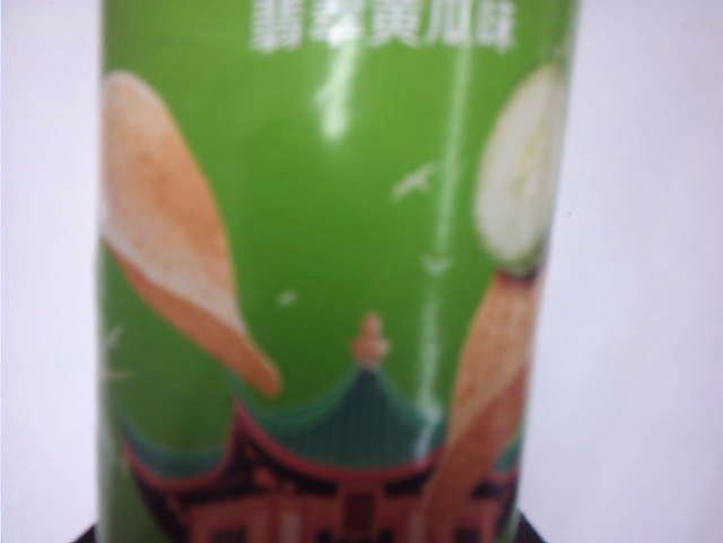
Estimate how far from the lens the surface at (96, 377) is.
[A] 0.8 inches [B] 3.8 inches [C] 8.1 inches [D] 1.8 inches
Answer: [C]
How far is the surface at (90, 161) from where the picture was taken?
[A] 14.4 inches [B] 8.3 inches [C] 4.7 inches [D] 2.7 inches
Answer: [B]
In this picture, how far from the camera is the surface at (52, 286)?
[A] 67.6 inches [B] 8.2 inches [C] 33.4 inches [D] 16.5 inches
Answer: [B]
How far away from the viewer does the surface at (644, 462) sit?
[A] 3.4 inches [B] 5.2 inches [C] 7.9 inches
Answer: [C]
